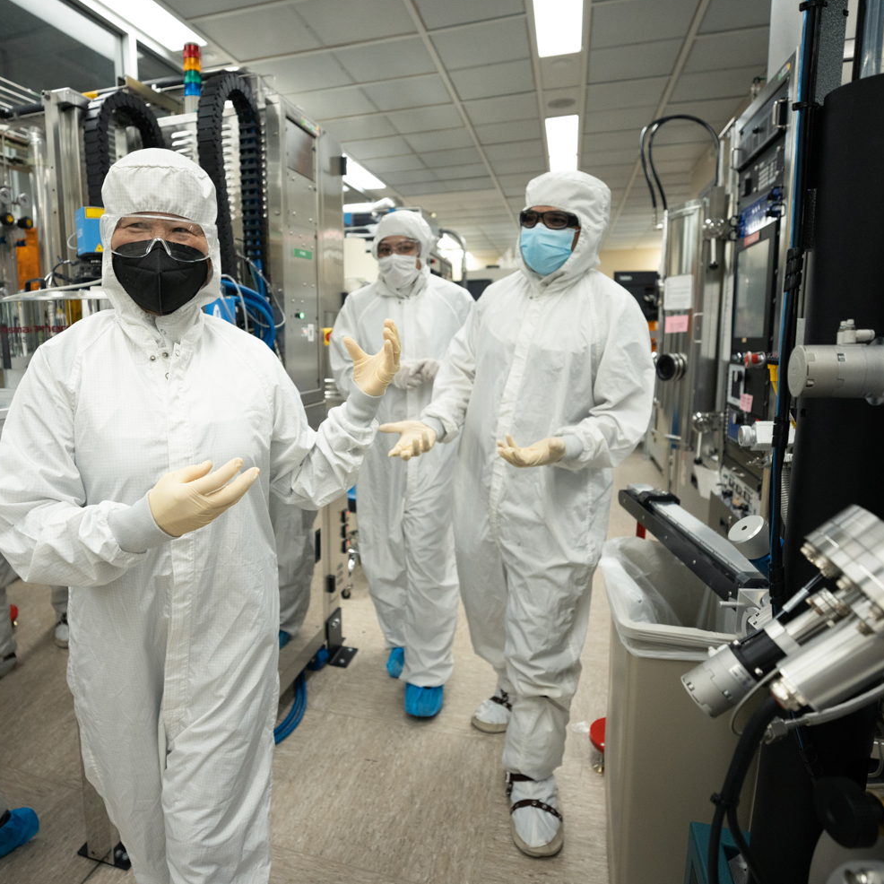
**Question:** With the gripper opened to 0.8 meters, will the person in white cleanroom suit at (550,483) fit between the fingers? Yes or no?
**Answer:** Yes

**Question:** will need to grip the black face mask at (160,273), how wide is it
Measure in m. Answer in a sentence.
**Answer:** Width-wise, the black face mask at (160,273) comes in at 0.16 meters.

**Question:** Say how far the black face mask at (160,273) is from the person in white cleanroom suit at (550,483). Measure in m. Answer in a sentence.
**Answer:** The real-world distance between the black face mask at (160,273) and the person in white cleanroom suit at (550,483) is approximately 0.94 meters.

